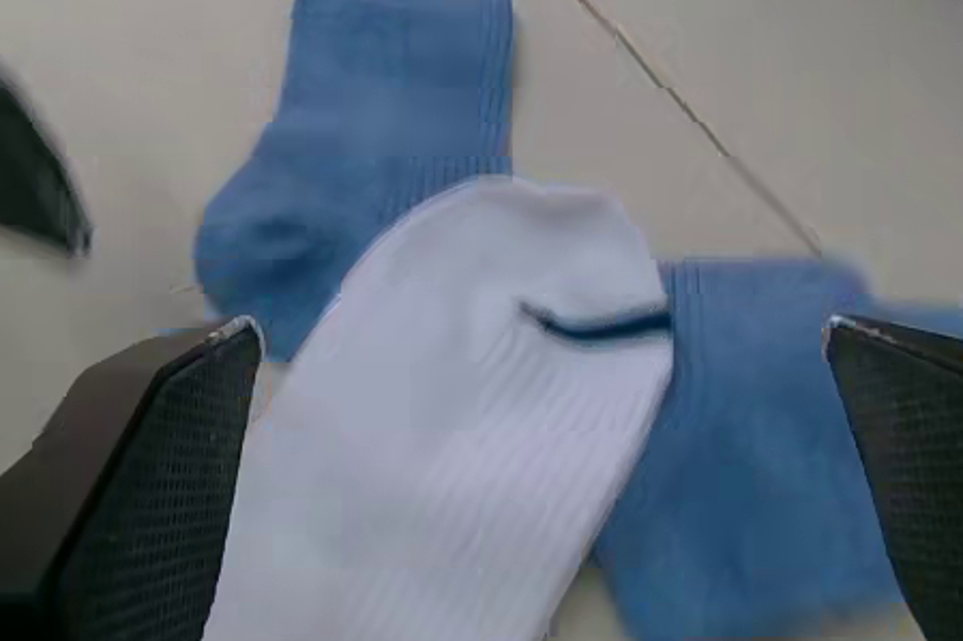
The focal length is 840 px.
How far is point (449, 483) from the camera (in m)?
0.19
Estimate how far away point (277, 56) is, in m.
0.29
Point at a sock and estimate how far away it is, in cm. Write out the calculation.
Location: (442, 451)
Edge pixels: (261, 420), (569, 581)
Apparent size = √((569 − 261)² + (581 − 420)²) = 348 px
True size ≈ 7.9 cm
Depth = focal length × true size ÷ apparent size = 840 × 7.9 ÷ 348 = 19.1 cm
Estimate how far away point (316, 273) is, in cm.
22.1
